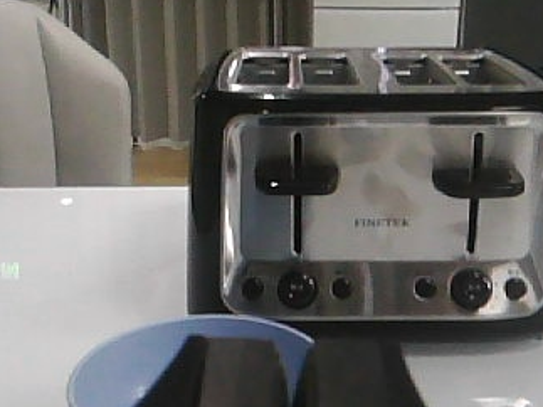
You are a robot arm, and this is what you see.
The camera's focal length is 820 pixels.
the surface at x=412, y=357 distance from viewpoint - 55.8 centimetres
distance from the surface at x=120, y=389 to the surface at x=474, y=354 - 24.7 centimetres
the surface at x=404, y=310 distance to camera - 54.5 centimetres
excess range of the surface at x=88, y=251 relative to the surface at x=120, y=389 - 30.1 centimetres
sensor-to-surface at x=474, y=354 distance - 56.2 centimetres
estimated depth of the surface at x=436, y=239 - 54.2 centimetres
